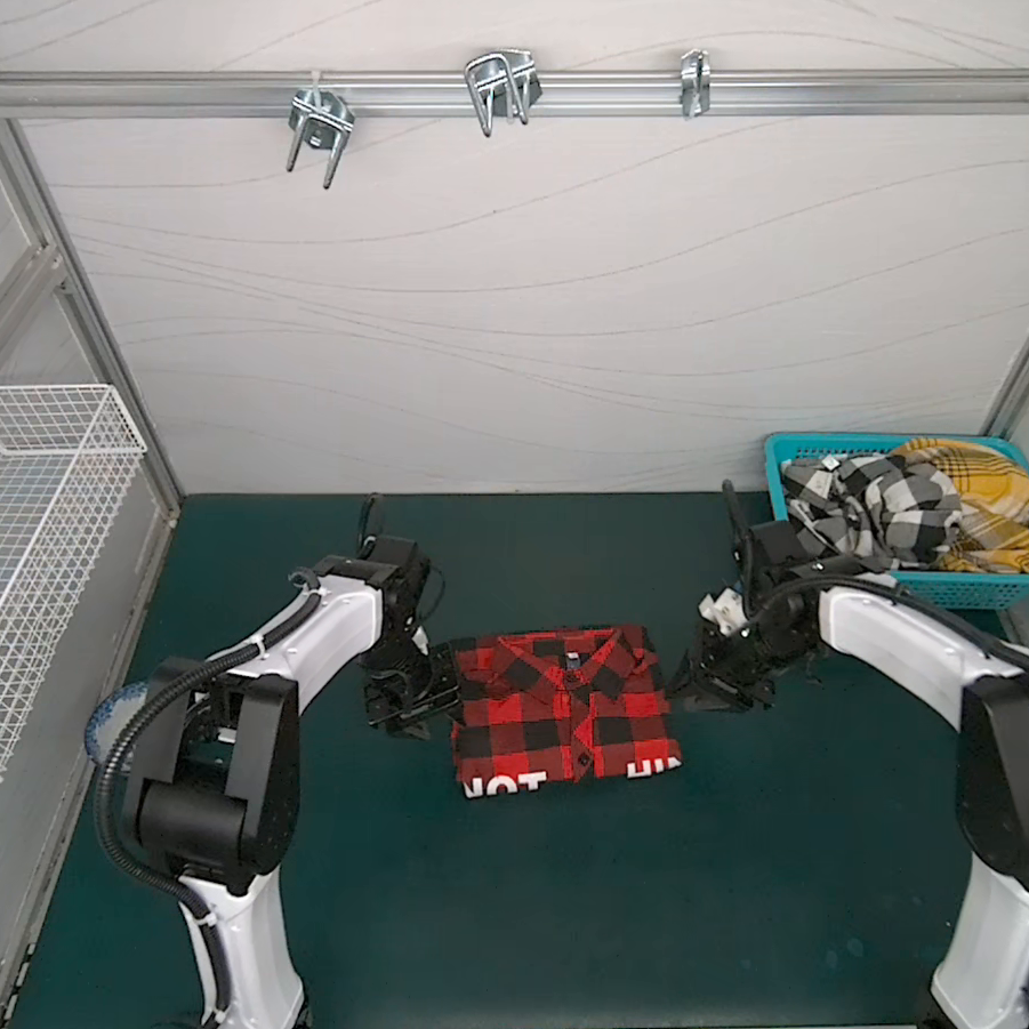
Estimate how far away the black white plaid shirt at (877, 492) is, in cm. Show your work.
Opposite edges: (851, 529), (903, 456)
Physical span ≈ 11.8 cm
Span in pixels = √((903 - 851)² + (529 - 456)²) = 90 px
Focal length ≈ 840 px
Distance = focal length · physical span / span in pixels = 840 · 11.8 / 90 = 110.1 cm
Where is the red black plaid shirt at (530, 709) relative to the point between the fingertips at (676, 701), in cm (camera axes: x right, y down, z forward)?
-16.4, 1.3, 2.3
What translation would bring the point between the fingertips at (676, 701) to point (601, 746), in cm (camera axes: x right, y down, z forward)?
-8.4, 4.9, -0.2
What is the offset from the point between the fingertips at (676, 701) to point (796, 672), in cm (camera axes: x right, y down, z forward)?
9.3, -4.9, -13.2
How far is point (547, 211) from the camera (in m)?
0.942
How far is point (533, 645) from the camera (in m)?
1.029
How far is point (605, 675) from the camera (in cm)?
100.4
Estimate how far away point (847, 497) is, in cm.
114.6
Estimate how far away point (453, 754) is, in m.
0.954
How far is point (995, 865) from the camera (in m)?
0.544
